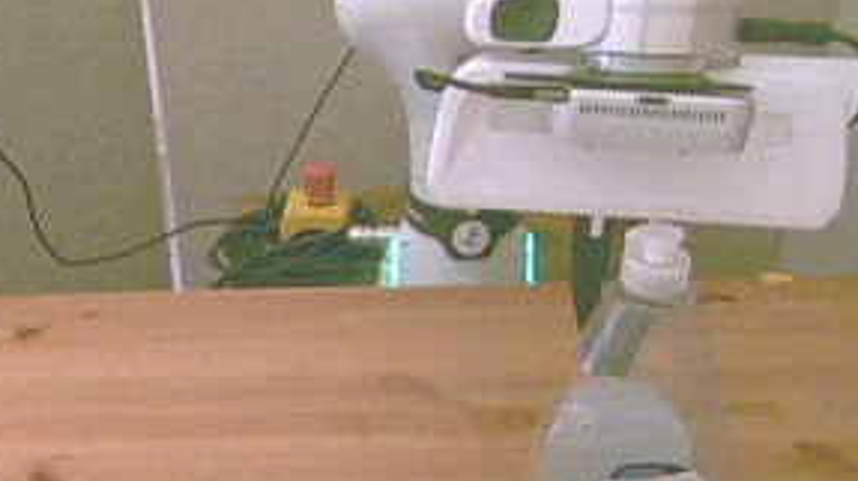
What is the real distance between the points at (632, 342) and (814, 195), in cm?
11.0
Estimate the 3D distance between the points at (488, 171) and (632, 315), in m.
0.105
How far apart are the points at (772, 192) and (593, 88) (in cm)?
10.0
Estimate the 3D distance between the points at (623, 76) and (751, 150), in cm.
7.3
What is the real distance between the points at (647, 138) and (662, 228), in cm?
4.7
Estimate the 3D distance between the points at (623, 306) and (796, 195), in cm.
9.6
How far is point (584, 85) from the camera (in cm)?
55.9
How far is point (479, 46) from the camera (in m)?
0.550
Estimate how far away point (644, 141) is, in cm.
56.4
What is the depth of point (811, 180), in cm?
55.5
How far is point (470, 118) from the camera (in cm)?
57.4
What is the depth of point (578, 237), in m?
0.591
